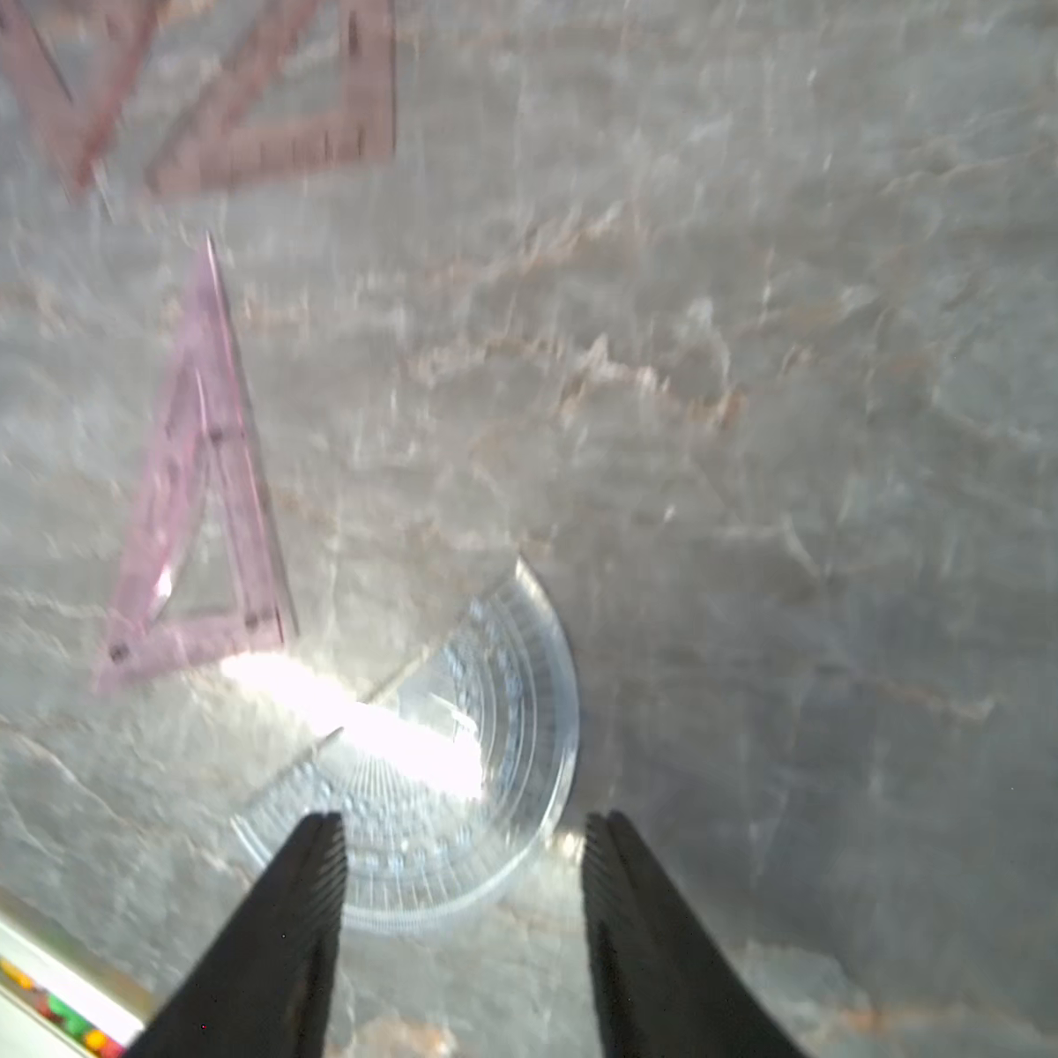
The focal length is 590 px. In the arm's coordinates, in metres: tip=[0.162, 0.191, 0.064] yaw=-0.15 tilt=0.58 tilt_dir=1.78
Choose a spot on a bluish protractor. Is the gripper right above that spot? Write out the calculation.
Bluish protractor: pixel (521, 696)
Spot straight below the gripper: (508, 752)
Error right in the picture ≈ 0.003 m
Error up in the picture ≈ 0.013 m
Picture right, in the arm's axes = (cos(yaw), sin(yaw)) = (cos(-0.15), sin(-0.15)) = (0.989, -0.149)
Picture up, in the arm's axes = (-sin(yaw), cos(yaw)) = (0.149, 0.989)
Move = error right * picture right + error up * picture up = 0.003 * (0.989, -0.149) + 0.013 * (0.149, 0.989) = (0.005, 0.012) m
New position = tip + move = (0.162, 0.191) + (0.005, 0.012) = (0.167, 0.203) m
Distance to move = sqrt(0.005^2 + 0.012^2) = 0.013 m
Lined up (within 0.02 m)? 0.013 < 0.02, so yes
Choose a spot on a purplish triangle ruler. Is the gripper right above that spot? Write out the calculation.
Purplish triangle ruler: pixel (212, 639)
Spot straight below the gripper: (508, 752)
Error right in the picture ≈ -0.083 m
Error up in the picture ≈ 0.024 m
Picture right, in the arm's axes = (cos(yaw), sin(yaw)) = (cos(-0.15), sin(-0.15)) = (0.989, -0.149)
Picture up, in the arm's axes = (-sin(yaw), cos(yaw)) = (0.149, 0.989)
Move = error right * picture right + error up * picture up = -0.083 * (0.989, -0.149) + 0.024 * (0.149, 0.989) = (-0.079, 0.036) m
New position = tip + move = (0.162, 0.191) + (-0.079, 0.036) = (0.083, 0.227) m
Distance to move = sqrt((-0.079)^2 + 0.036^2) = 0.087 m
Lined up (within 0.02 m)? 0.087 >= 0.02, so no
